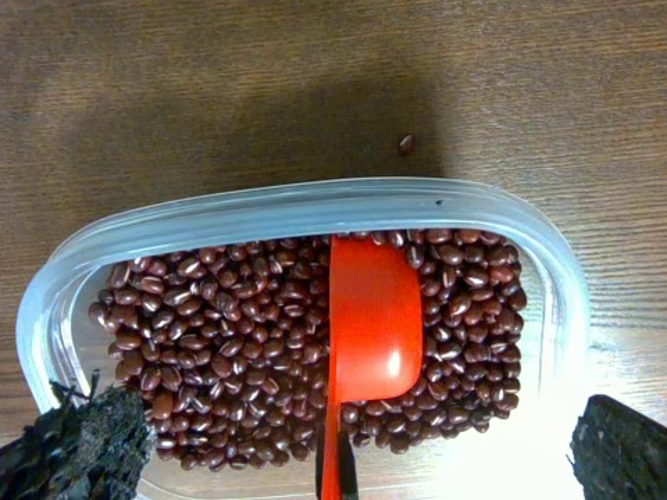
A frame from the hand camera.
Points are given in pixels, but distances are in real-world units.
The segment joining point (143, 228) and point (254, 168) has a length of 3 inches.
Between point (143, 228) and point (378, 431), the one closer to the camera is point (143, 228).
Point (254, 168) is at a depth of 7 inches.
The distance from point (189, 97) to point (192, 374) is 4 inches.
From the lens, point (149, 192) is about 7 inches away.
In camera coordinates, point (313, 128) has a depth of 7 inches.
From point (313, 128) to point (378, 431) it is 5 inches.
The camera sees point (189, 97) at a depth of 7 inches.
